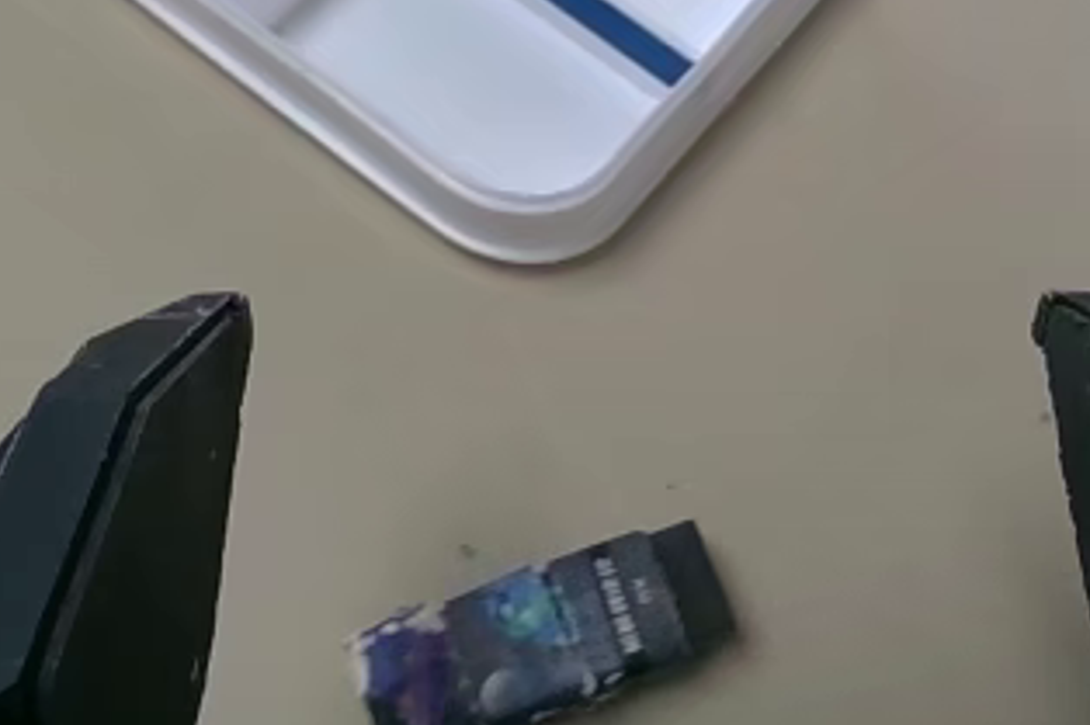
In reality, the small dark block is two centimetres wide.
Physically, the small dark block is about four centimetres in length.
The tray lies at roughly twenty centimetres from the camera.
Looking through the camera, the small dark block is about sixteen centimetres away.
